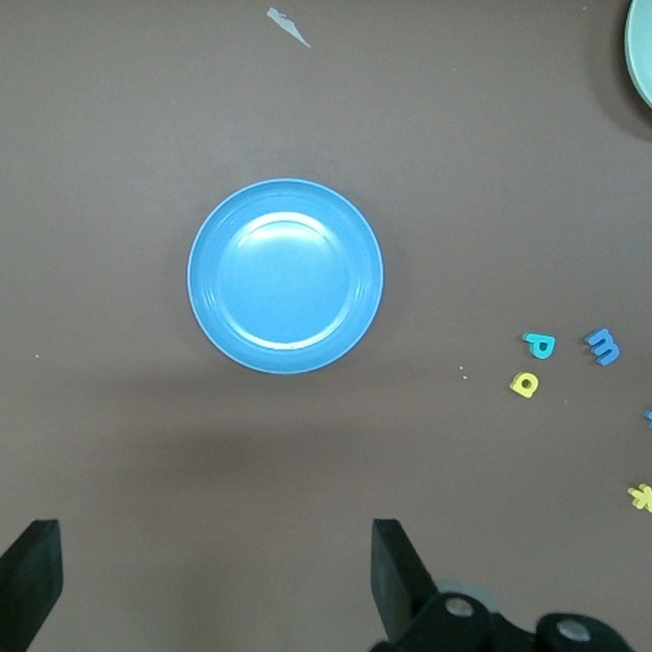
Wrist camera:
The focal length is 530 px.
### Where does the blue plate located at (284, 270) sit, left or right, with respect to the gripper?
Right.

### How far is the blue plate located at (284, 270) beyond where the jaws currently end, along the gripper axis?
39.5cm.

